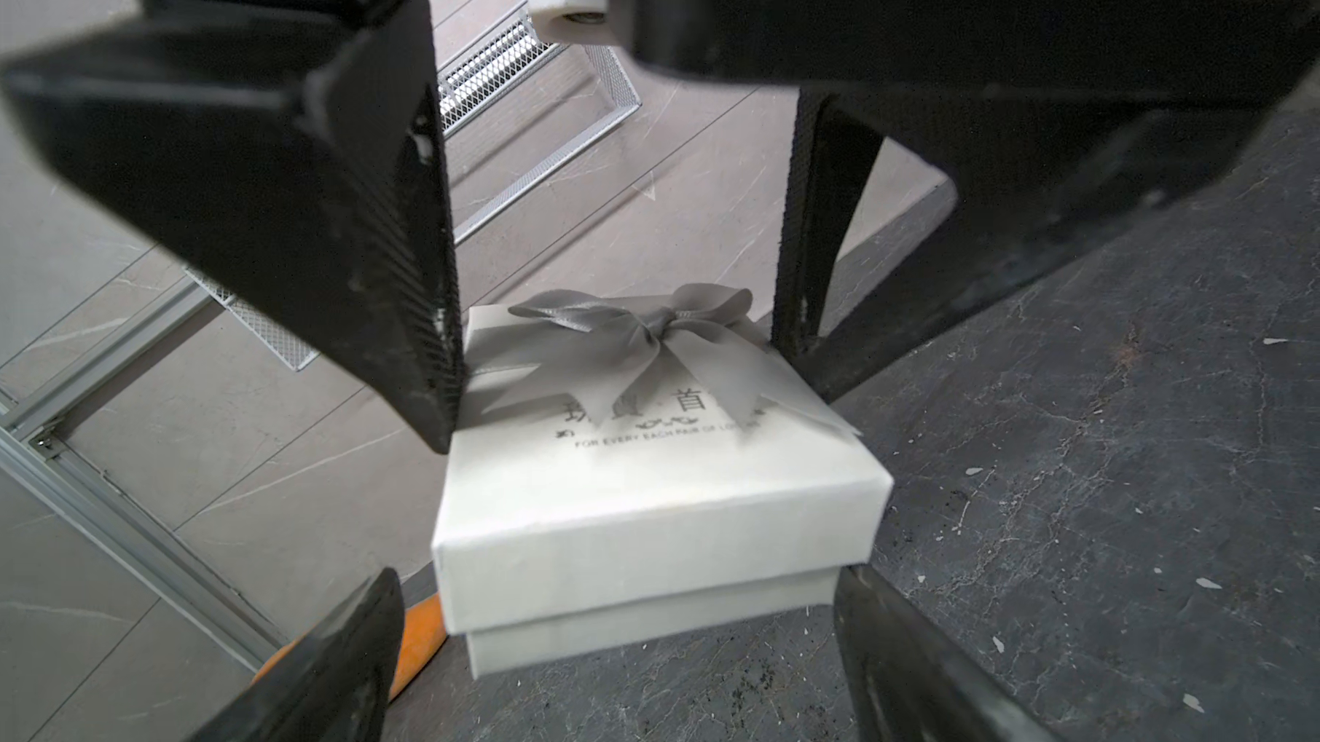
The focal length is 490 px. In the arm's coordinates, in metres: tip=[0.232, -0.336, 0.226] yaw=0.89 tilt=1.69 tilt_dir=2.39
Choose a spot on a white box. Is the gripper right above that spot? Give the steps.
White box: pixel (648, 510)
Where the gripper would land: (619, 599)
Offset right in the picture ≈ 0.018 m
Offset up in the picture ≈ -0.010 m, after correcting for the viewing angle (in raw pixels, the point is above the landing spot)
Picture right, in the arm's axes = (cos(yaw), sin(yaw)) = (cos(0.89), sin(0.89)) = (0.629, 0.777)
Picture up, in the arm's axes = (-sin(yaw), cos(yaw)) = (-0.777, 0.629)
Move = offset right × picture right + offset up × picture up = 0.018 × (0.629, 0.777) + (-0.010) × (-0.777, 0.629) = (0.019, 0.008) m
New position = tip + move = (0.232, -0.336) + (0.019, 0.008) = (0.251, -0.328) m
Length of the move = √(0.019² + 0.008²) = 0.021 m
Lined up (within 0.02 m)? 0.021 ≥ 0.02, so no
